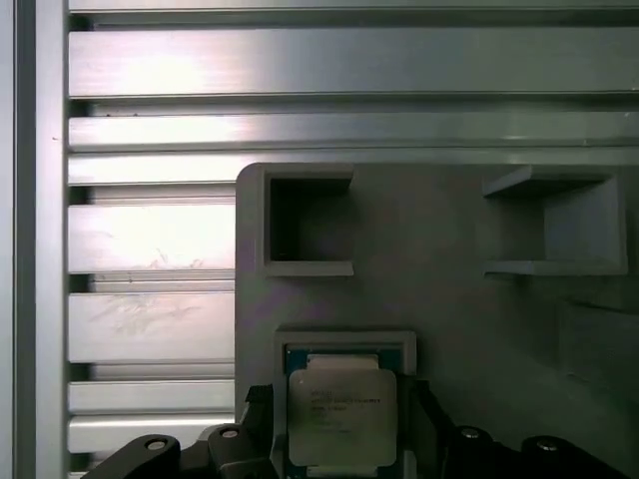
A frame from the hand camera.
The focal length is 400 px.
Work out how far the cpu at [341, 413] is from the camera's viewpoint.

Maybe 152 millimeters.

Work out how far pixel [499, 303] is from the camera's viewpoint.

Maybe 171 millimeters.

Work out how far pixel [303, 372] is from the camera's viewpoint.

Maybe 154 millimeters.

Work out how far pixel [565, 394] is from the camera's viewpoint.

Maybe 171 millimeters.

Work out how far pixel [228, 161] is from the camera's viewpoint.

Maybe 180 millimeters.

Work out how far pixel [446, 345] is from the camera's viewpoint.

Maybe 171 millimeters.

